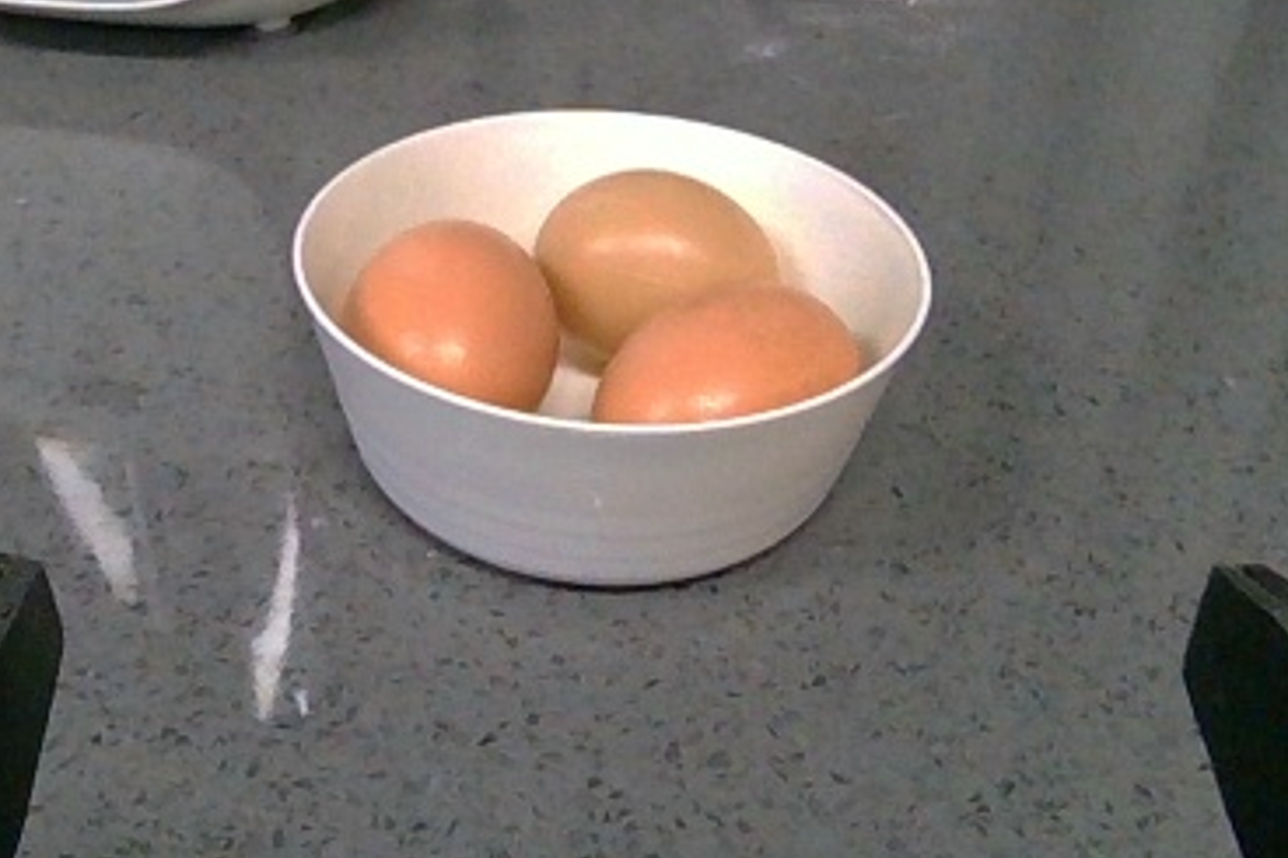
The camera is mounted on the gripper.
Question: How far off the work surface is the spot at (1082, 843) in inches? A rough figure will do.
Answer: about 0 in

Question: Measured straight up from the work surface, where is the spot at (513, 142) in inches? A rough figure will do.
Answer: about 2 in

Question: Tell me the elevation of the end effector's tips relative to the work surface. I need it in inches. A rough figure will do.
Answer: about 4 in

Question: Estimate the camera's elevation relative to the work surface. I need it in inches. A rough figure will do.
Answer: about 7 in

